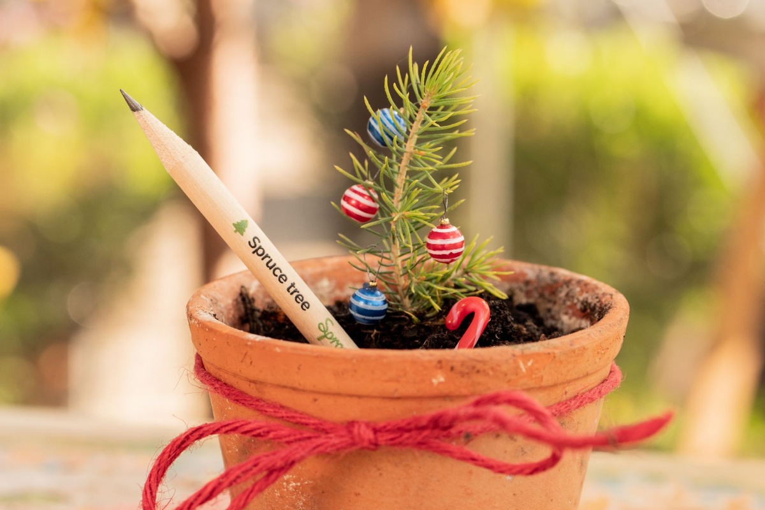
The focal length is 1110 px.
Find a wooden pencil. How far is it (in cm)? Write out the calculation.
Position in the image: (241, 233)
Endpoints: (120, 88), (347, 348)
Size in the image = sqrt((347 - 120)^2 + (348 - 88)^2) = 345 px
Actual size: about 7.3 cm
Distance from the camera = focal length * actual size / size in the image = 1110 * 7.3 / 345 = 23.5 cm
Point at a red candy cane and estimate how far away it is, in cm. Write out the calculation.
Position in the image: (474, 325)
Endpoints: (462, 348), (474, 296)
Size in the image = sqrt((474 - 462)^2 + (348 - 296)^2) = 53 px
Actual size: about 1.2 cm
Distance from the camera = focal length * actual size / size in the image = 1110 * 1.2 / 53 = 25.1 cm
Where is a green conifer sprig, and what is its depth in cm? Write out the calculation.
Position in the image: (420, 192)
Endpoints: (410, 50), (417, 319)
Size in the image = sqrt((417 - 410)^2 + (319 - 50)^2) = 269 px
Actual size: about 6.2 cm
Distance from the camera = focal length * actual size / size in the image = 1110 * 6.2 / 269 = 25.6 cm
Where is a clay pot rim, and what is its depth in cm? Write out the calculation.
Position in the image: (438, 357)
Endpoints: (190, 320), (619, 342)
Size in the image = sqrt((619 - 190)^2 + (342 - 320)^2) = 430 px
Actual size: about 8.5 cm
Distance from the camera = focal length * actual size / size in the image = 1110 * 8.5 / 430 = 21.9 cm
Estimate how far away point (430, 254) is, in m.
0.25
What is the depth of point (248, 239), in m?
0.24
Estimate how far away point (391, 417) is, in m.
0.21
